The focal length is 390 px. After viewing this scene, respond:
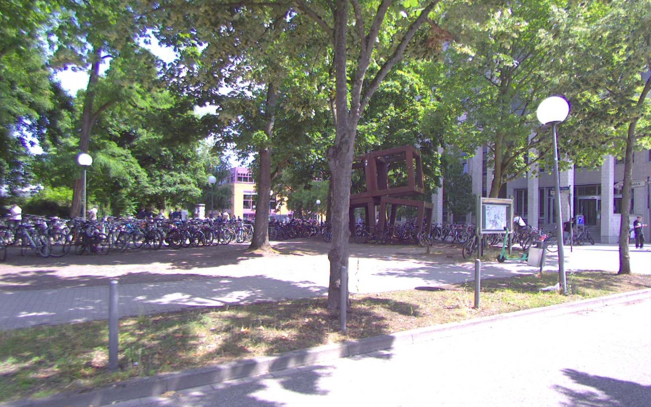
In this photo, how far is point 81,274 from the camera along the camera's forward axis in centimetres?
809

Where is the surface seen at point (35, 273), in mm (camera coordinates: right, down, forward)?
(-6093, 1410, 7933)

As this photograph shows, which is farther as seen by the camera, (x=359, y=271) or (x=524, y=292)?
(x=359, y=271)

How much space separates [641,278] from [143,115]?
44.4 ft

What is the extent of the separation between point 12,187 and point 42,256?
22.2m

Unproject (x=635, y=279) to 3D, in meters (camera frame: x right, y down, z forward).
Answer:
(7.40, 1.75, 9.34)

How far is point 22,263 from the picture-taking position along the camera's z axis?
8987 millimetres

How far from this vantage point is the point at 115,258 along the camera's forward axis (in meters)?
10.3

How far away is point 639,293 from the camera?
333 inches

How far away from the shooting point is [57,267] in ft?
28.3

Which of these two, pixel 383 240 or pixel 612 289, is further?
pixel 383 240

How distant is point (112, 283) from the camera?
721 centimetres

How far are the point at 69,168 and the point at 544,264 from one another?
3028cm

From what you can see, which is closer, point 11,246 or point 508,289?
point 508,289

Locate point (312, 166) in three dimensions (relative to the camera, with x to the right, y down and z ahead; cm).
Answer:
(-71, -196, 2168)

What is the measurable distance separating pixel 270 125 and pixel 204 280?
17.7 ft

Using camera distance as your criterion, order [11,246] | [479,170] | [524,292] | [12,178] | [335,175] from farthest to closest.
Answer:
1. [479,170]
2. [12,178]
3. [11,246]
4. [524,292]
5. [335,175]

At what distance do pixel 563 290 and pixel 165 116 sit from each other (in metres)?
10.9

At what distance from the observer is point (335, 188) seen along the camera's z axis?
5864 millimetres

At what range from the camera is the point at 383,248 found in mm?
15640

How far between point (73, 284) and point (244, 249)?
597cm

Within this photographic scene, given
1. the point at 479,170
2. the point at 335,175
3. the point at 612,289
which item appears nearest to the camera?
the point at 335,175

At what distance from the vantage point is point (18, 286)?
6.72 metres
